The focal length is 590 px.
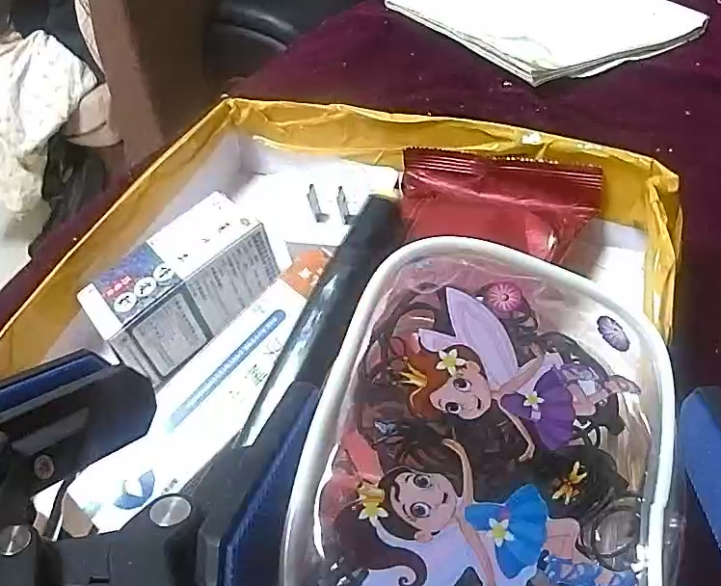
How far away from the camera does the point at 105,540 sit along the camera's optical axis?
81 mm

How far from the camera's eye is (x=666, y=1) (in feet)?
1.230

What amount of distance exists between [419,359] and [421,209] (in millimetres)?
123

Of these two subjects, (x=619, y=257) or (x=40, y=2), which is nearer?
(x=619, y=257)

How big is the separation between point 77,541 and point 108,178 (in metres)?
1.736

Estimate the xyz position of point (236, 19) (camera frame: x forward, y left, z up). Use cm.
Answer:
(119.4, 29.9, 58.4)

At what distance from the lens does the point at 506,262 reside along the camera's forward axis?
12.8 centimetres

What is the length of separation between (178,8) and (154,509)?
1.324m

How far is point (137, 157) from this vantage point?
56.72 inches

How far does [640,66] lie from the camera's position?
326 mm

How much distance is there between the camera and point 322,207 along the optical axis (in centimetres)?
24.0

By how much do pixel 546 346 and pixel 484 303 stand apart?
1.6cm

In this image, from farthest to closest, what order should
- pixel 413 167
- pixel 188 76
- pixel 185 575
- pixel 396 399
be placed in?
pixel 188 76, pixel 413 167, pixel 396 399, pixel 185 575

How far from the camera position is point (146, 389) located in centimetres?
14.0

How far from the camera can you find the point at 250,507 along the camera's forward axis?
0.279 ft

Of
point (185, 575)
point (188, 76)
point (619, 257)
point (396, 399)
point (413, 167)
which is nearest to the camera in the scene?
point (185, 575)

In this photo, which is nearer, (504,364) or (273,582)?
(273,582)

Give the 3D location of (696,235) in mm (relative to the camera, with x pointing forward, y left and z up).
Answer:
(227, -145, 23)

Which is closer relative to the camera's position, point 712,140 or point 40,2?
point 712,140

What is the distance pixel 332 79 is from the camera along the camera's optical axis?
367 mm

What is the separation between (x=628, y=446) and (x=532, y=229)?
4.67 inches

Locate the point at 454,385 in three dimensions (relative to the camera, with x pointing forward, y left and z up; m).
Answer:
(0.110, -0.017, -0.017)

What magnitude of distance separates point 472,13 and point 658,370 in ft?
1.152
